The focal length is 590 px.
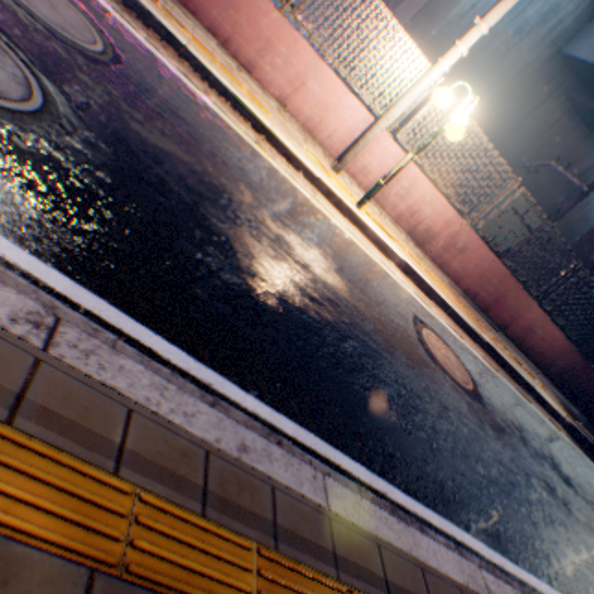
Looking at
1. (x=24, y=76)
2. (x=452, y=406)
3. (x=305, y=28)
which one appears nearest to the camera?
(x=24, y=76)

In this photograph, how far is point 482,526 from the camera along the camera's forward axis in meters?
4.51

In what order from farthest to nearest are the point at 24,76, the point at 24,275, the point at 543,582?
the point at 543,582 > the point at 24,76 > the point at 24,275

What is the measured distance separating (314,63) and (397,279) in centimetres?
372

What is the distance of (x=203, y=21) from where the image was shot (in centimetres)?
941

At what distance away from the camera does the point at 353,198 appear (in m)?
9.55

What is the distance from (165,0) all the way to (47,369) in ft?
26.0

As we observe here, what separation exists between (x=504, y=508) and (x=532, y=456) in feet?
8.87

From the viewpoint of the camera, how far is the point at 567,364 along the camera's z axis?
13225mm

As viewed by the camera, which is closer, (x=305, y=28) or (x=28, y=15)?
(x=28, y=15)

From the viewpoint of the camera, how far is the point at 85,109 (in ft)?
14.9

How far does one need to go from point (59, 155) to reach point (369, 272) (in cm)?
473

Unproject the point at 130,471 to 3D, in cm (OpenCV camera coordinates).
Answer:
(-53, 58, 203)

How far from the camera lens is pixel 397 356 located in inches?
239

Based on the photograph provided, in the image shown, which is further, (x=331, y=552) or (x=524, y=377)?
(x=524, y=377)

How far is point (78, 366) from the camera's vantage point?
2.23 m

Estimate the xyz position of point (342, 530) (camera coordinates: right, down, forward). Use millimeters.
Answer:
(221, 1081, 2654)

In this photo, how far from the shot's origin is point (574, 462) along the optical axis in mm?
9873

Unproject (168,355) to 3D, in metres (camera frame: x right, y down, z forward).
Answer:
(-0.61, 0.30, 3.09)

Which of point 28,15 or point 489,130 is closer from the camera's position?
point 28,15

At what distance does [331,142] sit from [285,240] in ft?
16.2

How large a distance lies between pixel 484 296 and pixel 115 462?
11.1 metres

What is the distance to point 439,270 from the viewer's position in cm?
1165
